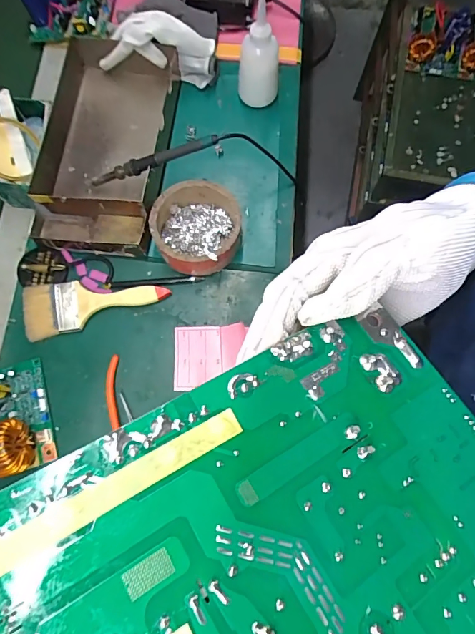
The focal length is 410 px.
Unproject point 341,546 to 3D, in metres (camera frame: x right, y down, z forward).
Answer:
(0.036, 0.080, 0.142)

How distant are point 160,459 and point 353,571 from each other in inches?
3.00

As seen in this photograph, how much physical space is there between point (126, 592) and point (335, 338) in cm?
12.1

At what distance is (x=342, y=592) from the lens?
0.136 metres

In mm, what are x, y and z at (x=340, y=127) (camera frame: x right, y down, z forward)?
(382, -707, 1516)

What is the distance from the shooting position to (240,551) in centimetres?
13.6

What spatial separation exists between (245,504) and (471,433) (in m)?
0.099

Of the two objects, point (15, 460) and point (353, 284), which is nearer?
point (353, 284)

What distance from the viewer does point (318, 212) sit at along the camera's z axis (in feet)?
4.968

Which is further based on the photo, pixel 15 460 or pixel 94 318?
pixel 94 318

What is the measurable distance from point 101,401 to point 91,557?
0.429m

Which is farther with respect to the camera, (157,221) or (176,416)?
(157,221)

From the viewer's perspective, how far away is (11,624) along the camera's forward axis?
0.119 m

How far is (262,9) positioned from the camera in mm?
537

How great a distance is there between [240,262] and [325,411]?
0.450 m

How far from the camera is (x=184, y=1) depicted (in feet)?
2.200

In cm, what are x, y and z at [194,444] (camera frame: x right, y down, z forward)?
(-1.6, 4.7, 15.0)

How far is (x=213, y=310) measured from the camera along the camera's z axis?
1.904 feet

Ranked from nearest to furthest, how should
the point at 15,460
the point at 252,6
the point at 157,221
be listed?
the point at 15,460 → the point at 157,221 → the point at 252,6

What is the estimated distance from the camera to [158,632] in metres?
0.123

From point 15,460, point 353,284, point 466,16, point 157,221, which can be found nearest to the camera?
point 353,284

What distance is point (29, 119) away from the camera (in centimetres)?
61.7

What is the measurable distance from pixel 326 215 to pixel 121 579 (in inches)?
59.59
